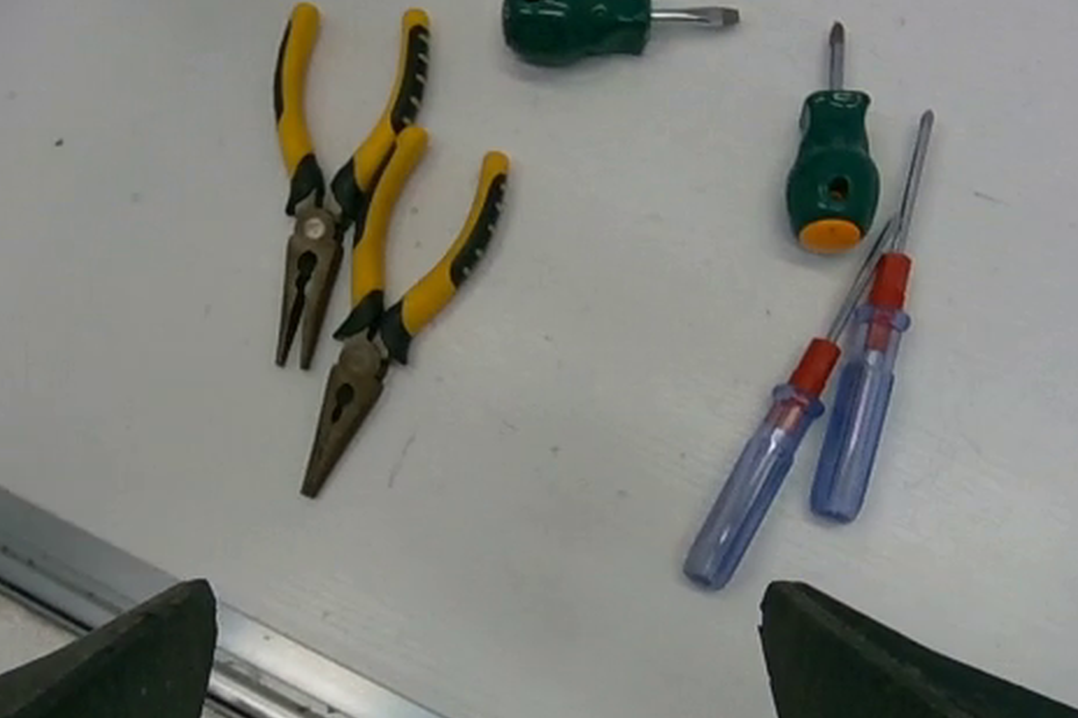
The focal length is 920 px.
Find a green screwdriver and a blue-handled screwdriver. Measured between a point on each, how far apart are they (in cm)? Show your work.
Green screwdriver: pixel (563, 19), depth ~ 36.3 cm
Blue-handled screwdriver: pixel (867, 379), depth ~ 33.2 cm
Gap across the image ~ 18.3 cm
Depth gap = 36.3 - 33.2 = 3.1 cm
Straight-line distance = sqrt(gap across the image**2 + depth gap**2) = sqrt(18.3**2 + 3.1**2) = 18.6 cm
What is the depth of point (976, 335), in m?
0.342
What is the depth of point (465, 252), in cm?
37.1
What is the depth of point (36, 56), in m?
0.441
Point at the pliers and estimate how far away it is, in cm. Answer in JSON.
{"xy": [321, 224], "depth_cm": 38.7}
